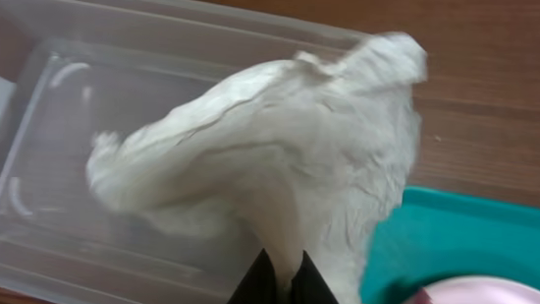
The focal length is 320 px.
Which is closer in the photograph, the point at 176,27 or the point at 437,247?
the point at 176,27

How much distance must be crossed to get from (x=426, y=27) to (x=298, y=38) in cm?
16.8

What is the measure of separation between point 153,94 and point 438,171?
26.4cm

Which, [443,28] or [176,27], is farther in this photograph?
[443,28]

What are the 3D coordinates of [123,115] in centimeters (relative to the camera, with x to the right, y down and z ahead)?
(-13.6, -3.4, 30.2)

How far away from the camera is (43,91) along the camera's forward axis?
314 mm

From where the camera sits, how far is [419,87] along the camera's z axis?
28.0 cm

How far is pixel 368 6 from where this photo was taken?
0.301 metres

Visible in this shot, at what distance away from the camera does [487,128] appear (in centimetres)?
26.7

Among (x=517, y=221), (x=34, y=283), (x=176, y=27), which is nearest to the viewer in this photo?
(x=176, y=27)

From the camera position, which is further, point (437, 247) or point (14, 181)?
point (14, 181)

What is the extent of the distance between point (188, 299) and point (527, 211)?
27.8 centimetres

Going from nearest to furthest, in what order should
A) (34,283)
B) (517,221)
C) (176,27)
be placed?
(176,27)
(517,221)
(34,283)

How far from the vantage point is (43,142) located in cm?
30.3

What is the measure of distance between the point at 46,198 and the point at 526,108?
432mm

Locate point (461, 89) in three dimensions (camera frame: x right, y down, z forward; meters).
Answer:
(0.172, -0.056, 0.276)

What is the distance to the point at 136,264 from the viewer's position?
27.3 centimetres

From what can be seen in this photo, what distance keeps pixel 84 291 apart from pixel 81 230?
5.0cm

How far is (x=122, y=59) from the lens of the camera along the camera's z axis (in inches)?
12.17

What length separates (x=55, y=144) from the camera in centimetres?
30.2

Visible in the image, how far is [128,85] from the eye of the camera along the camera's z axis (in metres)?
0.308

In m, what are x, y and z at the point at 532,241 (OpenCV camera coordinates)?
(0.209, 0.071, 0.243)

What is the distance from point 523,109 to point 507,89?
23 mm
